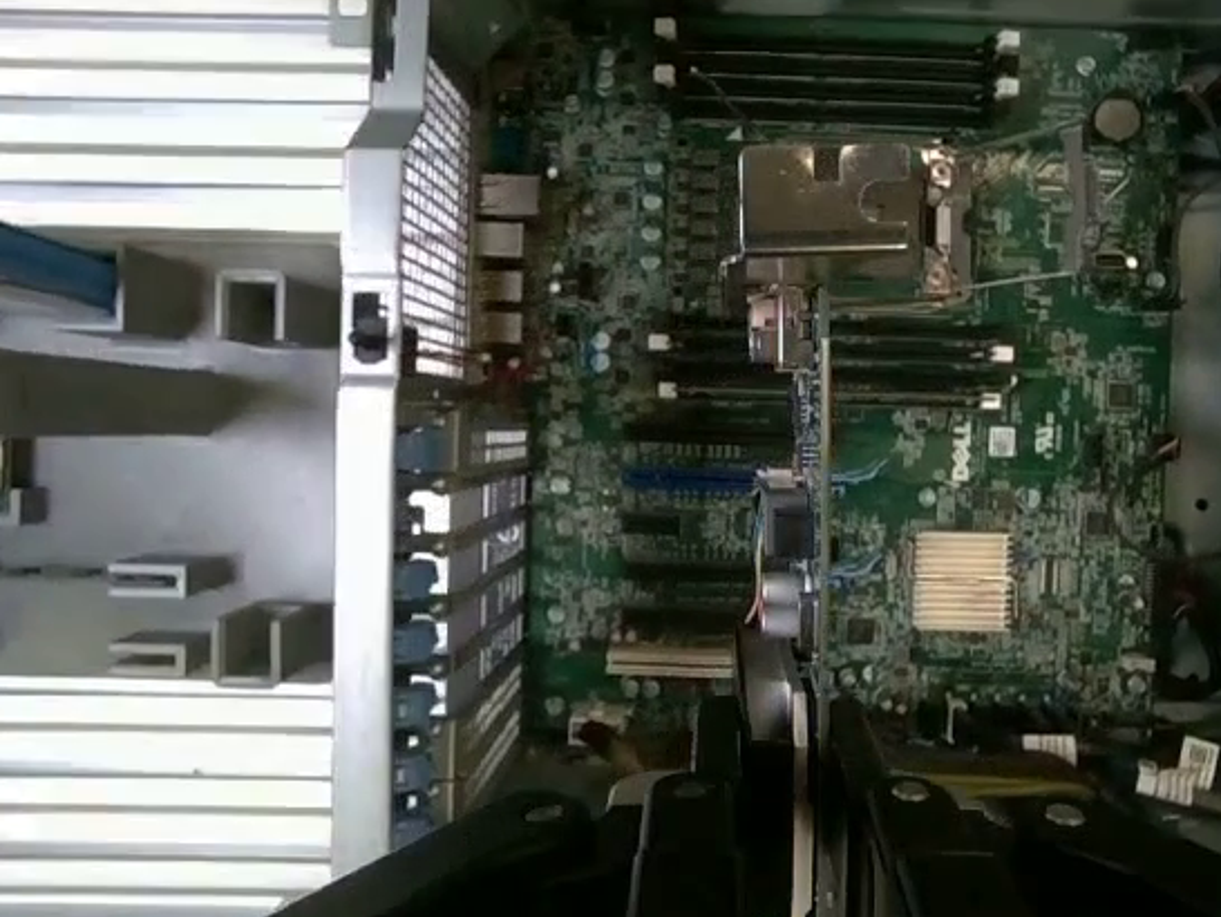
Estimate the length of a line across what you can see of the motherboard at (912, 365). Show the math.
Real size ≈ 28.8 cm
Edges: (521, 381), (1167, 356)
Size in pixels = sqrt((1167 - 521)^2 + (381 - 356)^2) = 646 px
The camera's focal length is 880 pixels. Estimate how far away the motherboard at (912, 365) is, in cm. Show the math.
Distance from the camera = focal length * real size / size in pixels = 880 * 28.8 / 646 = 39.2 cm
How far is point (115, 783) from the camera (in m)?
0.42
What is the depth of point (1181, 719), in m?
0.40
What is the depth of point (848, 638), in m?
0.40
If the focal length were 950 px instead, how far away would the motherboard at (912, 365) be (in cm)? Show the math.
Distance from the camera = focal length * real size / size in pixels = 950 * 28.8 / 646 = 42.4 cm
